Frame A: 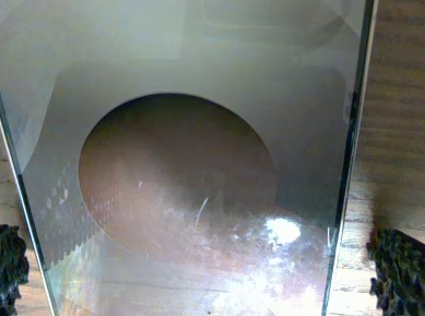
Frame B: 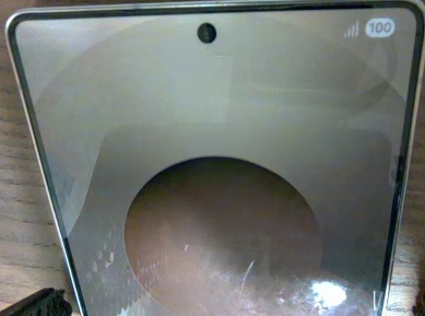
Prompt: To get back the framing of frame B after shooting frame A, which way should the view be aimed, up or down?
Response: Up

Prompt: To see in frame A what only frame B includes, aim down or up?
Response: Up

